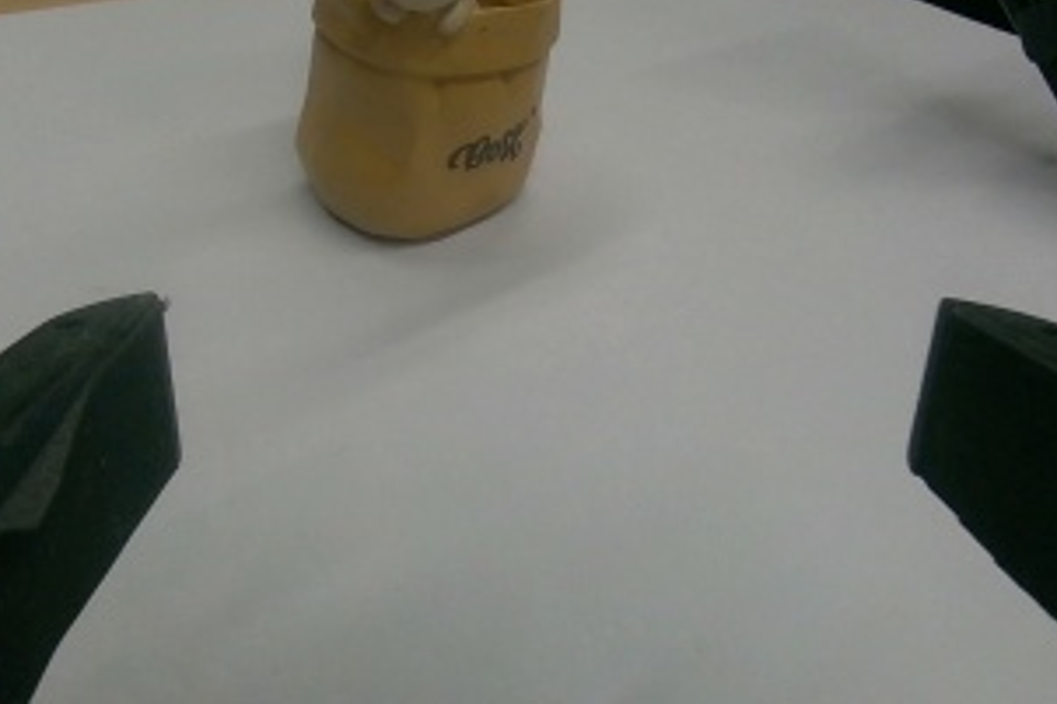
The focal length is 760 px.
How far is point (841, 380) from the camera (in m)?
0.228
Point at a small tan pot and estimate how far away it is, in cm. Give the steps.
Location: (421, 120)
Edge pixels: (313, 74), (542, 103)
Apparent size = sqrt((542 - 313)**2 + (103 - 74)**2) = 231 px
Physical size ~ 7.4 cm
Depth = focal length * physical size / apparent size = 760 * 7.4 / 231 = 24.3 cm
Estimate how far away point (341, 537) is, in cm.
17.0
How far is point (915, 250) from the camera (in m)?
0.286
